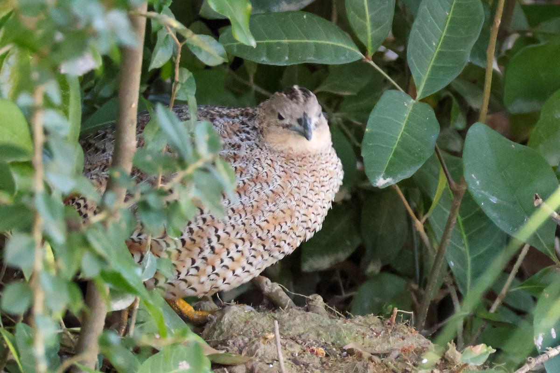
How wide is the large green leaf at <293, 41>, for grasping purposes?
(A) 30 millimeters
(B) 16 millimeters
A
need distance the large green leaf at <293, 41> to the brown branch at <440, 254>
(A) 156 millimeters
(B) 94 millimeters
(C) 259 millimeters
A
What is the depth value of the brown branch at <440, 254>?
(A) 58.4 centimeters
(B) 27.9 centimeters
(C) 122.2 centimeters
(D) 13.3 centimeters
A
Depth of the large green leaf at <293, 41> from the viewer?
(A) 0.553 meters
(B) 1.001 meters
A
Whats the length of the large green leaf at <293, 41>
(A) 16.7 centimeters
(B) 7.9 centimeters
B
